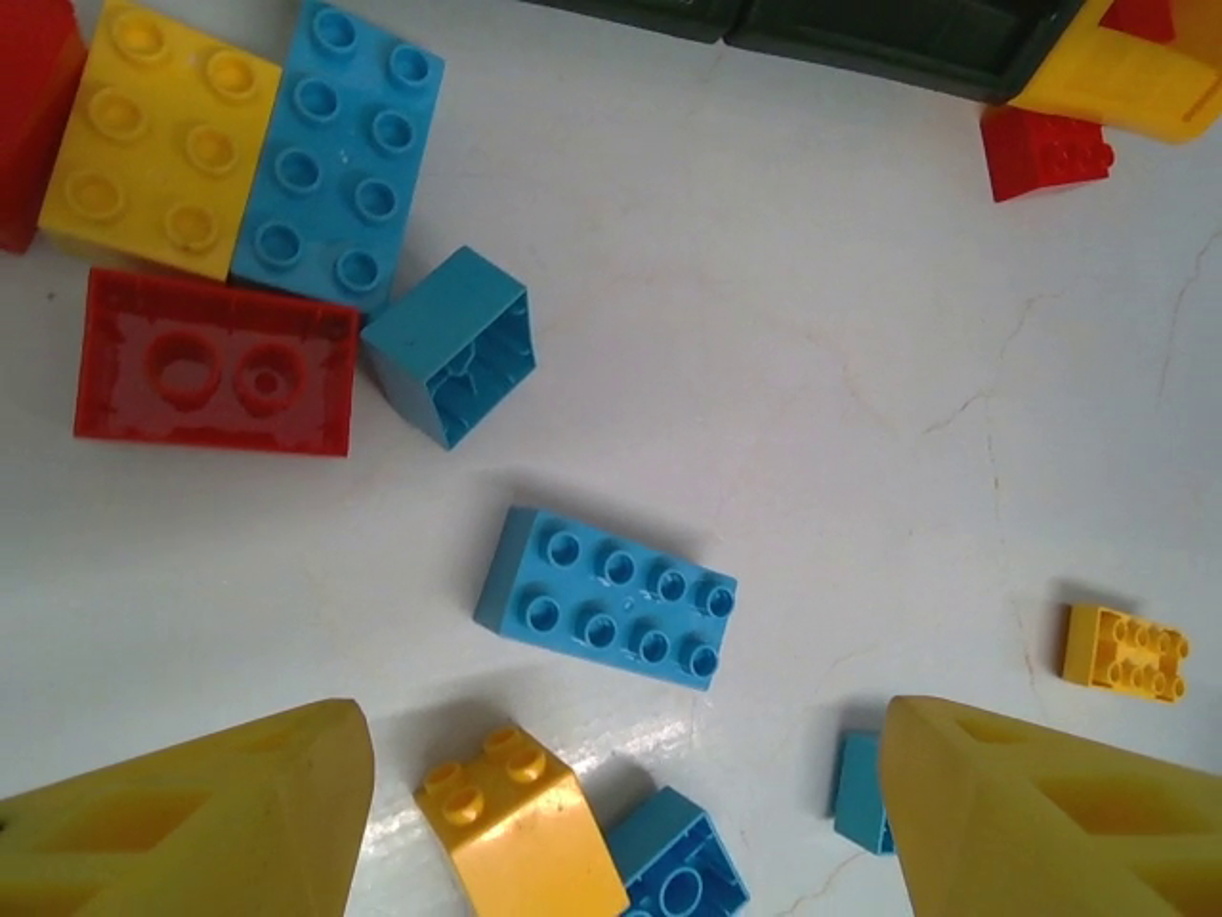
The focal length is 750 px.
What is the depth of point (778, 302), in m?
0.24
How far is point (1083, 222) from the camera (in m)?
0.32
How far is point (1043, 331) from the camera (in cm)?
30.6
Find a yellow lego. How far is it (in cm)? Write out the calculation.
Position in the image: (520, 826)
Edge pixels: (455, 876), (589, 806)
Size in the image = √((589 - 455)² + (876 - 806)²) = 151 px
Actual size ≈ 3.2 cm
Depth = focal length · actual size / size in the image = 750 · 3.2 / 151 = 15.9 cm
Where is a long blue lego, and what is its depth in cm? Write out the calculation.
Position in the image: (608, 597)
Edge pixels: (491, 561), (723, 639)
Size in the image = √((723 - 491)² + (639 - 561)²) = 245 px
Actual size ≈ 6.6 cm
Depth = focal length · actual size / size in the image = 750 · 6.6 / 245 = 20.2 cm
